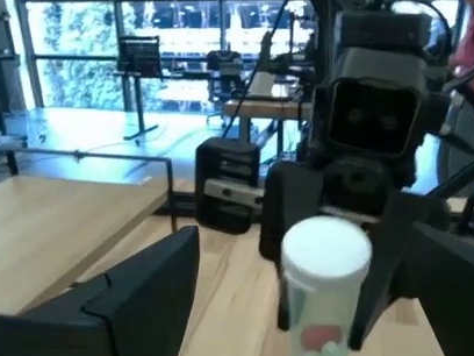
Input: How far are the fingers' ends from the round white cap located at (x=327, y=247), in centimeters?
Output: 0.8 centimeters
